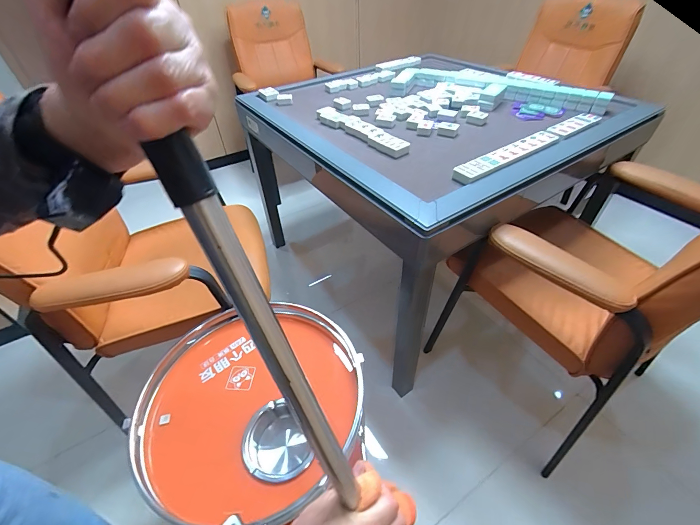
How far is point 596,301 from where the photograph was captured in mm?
614

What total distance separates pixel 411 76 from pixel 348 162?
0.694 metres

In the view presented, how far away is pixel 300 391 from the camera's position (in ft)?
0.934

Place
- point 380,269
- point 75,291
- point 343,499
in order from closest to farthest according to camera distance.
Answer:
point 343,499 → point 75,291 → point 380,269

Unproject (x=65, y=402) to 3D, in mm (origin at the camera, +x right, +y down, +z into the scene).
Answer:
(-1198, 590, 1357)

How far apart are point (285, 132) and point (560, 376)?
145.6 cm

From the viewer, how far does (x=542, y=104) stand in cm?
106.5

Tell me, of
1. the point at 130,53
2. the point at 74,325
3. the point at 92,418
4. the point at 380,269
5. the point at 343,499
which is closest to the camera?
the point at 130,53

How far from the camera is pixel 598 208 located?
1419 millimetres

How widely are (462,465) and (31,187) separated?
1210mm

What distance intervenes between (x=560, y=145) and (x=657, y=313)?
1.565ft

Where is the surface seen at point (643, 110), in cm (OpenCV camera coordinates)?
(89.6, -46.4, 98.3)

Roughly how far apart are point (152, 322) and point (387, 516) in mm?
777

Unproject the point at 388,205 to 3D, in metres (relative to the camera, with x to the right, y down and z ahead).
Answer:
(0.085, -0.124, 0.702)

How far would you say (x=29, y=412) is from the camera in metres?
1.295

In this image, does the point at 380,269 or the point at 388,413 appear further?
the point at 380,269

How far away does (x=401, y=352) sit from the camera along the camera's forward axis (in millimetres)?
1227

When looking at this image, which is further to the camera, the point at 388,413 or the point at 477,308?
the point at 477,308

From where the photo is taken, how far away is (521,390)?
1.375m

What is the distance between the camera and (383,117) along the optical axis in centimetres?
105.9

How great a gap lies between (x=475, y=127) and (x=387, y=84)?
1.493 ft

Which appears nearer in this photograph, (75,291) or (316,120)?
(75,291)

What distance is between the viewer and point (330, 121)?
3.454 feet
